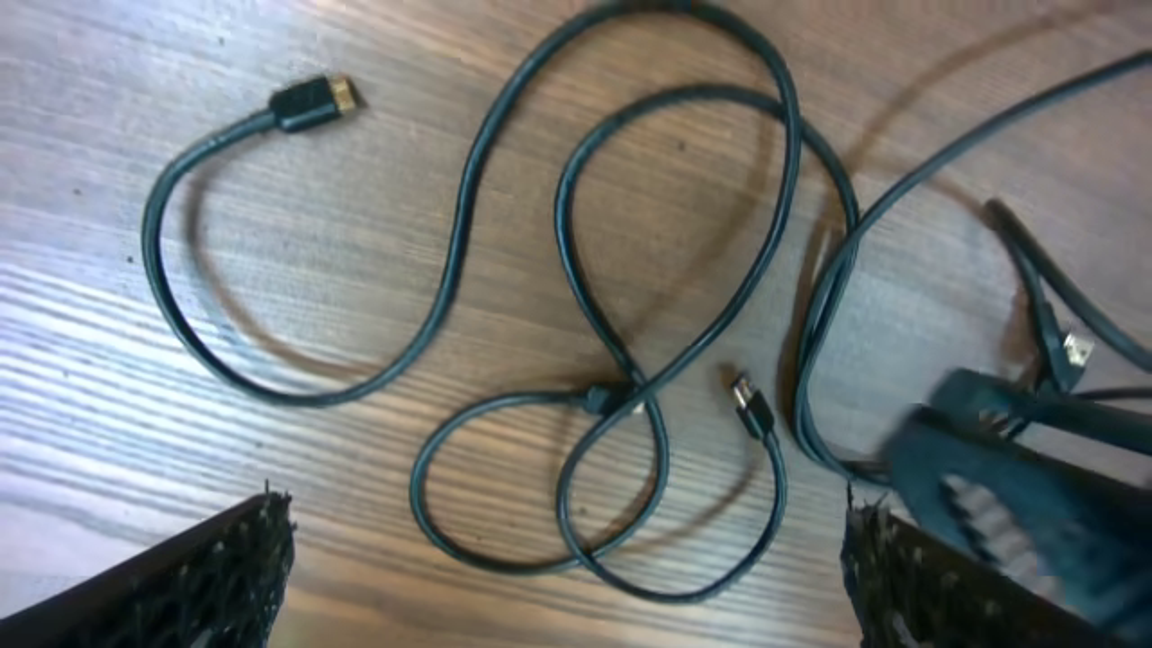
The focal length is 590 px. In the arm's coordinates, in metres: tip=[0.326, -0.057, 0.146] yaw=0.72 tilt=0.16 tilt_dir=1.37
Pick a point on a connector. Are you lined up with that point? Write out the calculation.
Connector: pixel (314, 101)
Where the gripper would land: (526, 274)
Offset right in the picture ≈ -0.072 m
Offset up in the picture ≈ 0.067 m
Picture right, in the arm's axes = (cos(yaw), sin(yaw)) = (cos(0.72), sin(0.72)) = (0.752, 0.659)
Picture up, in the arm's axes = (-sin(yaw), cos(yaw)) = (-0.659, 0.752)
Move = offset right × picture right + offset up × picture up = -0.072 × (0.752, 0.659) + 0.067 × (-0.659, 0.752) = (-0.098, 0.003) m
New position = tip + move = (0.326, -0.057) + (-0.098, 0.003) = (0.228, -0.054) m
Length of the move = √((-0.098)² + 0.003²) = 0.098 m
Lined up (within 0.02 m)? 0.098 ≥ 0.02, so no
